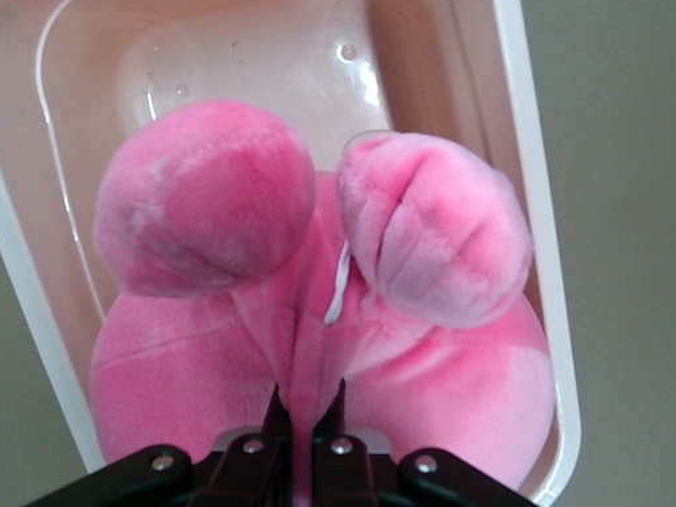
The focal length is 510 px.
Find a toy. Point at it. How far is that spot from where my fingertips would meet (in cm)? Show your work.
Where the fingertips would meet: at (313, 410), depth: about 16.4 cm
Toy: at (228, 241), depth: about 14.5 cm
Ahead = object depth - fingertip depth = 14.5 - 16.4 = -1.9 cm
Right of the fingertips: about -2.3 cm
Down from the fingertips: about -5.5 cm
Distance = sqrt(ahead^2 + right^2 + down^2) = sqrt((-1.9)^2 + (-2.3)^2 + (-5.5)^2) = 6.3 cm
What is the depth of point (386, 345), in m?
0.150
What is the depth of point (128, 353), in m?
0.163
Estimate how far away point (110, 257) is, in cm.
14.5
